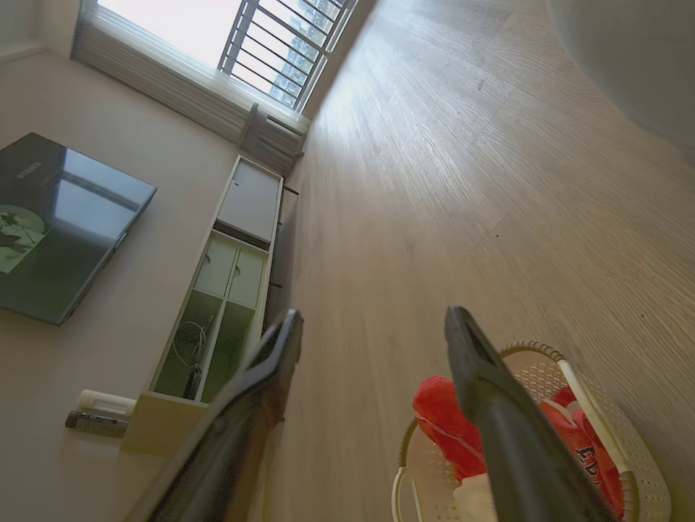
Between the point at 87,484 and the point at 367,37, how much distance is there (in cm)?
314.7

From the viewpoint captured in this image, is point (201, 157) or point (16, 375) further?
point (201, 157)

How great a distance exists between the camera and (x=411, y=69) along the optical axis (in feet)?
5.252

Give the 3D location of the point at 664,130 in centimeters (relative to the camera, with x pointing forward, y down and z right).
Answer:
(31.8, -12.6, 30.5)

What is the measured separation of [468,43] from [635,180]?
2.942ft

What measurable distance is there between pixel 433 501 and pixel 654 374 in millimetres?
334

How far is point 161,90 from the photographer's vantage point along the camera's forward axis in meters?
3.470

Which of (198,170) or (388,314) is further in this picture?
(198,170)

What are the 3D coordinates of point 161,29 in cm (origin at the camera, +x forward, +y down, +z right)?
(350.4, -224.7, -180.0)

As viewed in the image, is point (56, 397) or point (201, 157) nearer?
point (56, 397)

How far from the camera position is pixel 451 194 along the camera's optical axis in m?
0.938

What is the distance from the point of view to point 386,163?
56.75 inches

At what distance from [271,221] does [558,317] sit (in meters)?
1.978

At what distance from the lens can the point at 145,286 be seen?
1983 millimetres

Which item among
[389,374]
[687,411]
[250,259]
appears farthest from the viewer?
[250,259]

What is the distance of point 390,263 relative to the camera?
1113 millimetres

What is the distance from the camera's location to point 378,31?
2.525 metres

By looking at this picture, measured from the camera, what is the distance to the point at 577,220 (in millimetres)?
572

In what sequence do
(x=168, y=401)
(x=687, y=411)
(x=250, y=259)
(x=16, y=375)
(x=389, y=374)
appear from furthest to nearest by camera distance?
(x=250, y=259) → (x=16, y=375) → (x=168, y=401) → (x=389, y=374) → (x=687, y=411)

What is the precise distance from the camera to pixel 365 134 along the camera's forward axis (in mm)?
1867

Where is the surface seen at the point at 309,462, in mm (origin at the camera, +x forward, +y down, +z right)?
(1123, 631, -118)

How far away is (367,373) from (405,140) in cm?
88.0

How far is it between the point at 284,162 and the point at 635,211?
341.7 cm
